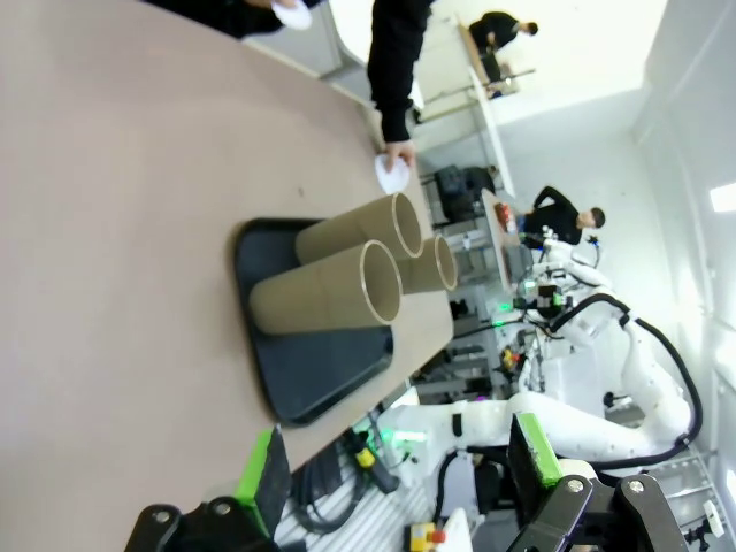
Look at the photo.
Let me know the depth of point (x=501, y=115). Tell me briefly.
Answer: 361 centimeters from the camera.
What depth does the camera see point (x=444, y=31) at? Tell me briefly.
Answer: Roughly 435 centimeters.
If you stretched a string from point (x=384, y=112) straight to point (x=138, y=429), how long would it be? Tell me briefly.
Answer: About 77 centimeters.
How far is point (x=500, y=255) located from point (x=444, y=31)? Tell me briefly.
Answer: ~366 centimeters
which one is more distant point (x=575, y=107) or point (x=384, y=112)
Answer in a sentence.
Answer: Point (x=575, y=107) is further.
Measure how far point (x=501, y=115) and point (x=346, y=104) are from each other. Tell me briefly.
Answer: Roughly 332 centimeters in a straight line.
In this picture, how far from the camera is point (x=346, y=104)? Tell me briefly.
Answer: Maybe 81 centimeters.
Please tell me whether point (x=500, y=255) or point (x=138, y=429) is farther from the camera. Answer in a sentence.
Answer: Point (x=500, y=255) sits farther back.
